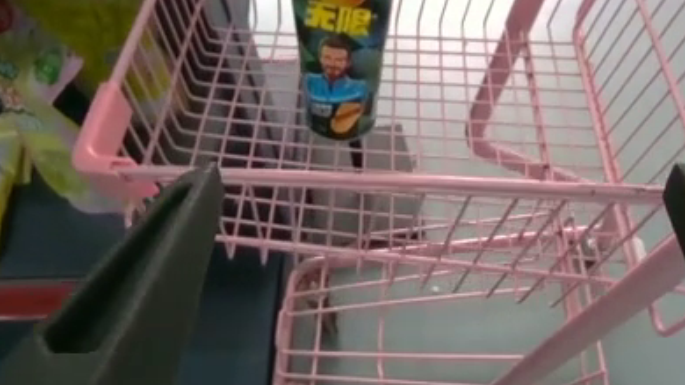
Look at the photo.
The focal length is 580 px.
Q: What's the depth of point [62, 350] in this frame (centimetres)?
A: 8.2 cm
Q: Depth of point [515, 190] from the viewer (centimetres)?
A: 31.3 cm
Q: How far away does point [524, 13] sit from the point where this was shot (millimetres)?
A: 624 mm
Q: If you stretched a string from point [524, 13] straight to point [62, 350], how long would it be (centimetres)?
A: 63.3 cm
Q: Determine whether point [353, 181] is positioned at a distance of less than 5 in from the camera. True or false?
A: false
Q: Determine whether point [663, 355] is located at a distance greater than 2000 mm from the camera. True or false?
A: false
